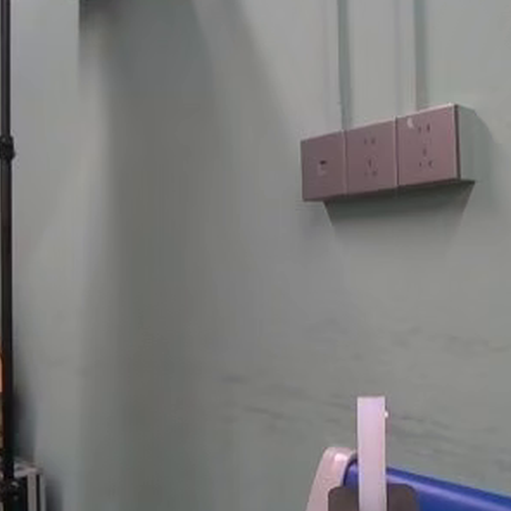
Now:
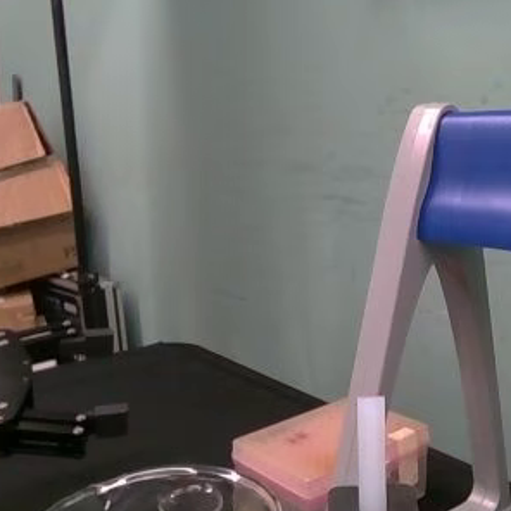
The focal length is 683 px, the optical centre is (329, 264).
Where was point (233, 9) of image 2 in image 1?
[175, 224]
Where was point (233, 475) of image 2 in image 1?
out of view
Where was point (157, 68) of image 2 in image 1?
[99, 263]
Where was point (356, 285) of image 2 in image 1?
[284, 500]
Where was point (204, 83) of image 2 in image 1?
[143, 285]
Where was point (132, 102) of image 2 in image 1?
[71, 291]
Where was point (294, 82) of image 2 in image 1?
[229, 298]
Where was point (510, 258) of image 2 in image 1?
hidden
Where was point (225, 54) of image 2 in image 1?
[165, 262]
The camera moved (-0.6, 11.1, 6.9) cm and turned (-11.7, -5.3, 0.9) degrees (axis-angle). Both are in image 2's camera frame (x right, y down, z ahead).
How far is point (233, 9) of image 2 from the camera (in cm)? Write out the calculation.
Same point in image 1: (175, 224)
Lens distortion: small
Without the rotation = (175, 224) rotated by (11.7, 5.3, -0.9) degrees = (235, 84)
Parallax in y = 84 - 9 = 75 px
Pixels from centre = 84 - 264 = -180 px
Depth = (focal length * move down - pixels from centre * move ahead) / parallax = (683 * 11.1 - (-180) * 6.9) / 75 = (7581.3 - (-1242)) / 75 = 8823.3 / 75 = 117.6 cm
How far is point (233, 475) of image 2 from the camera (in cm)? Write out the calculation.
Same point in image 1: out of view, so can't triangulate
Depth by eye ~ 29.1 cm
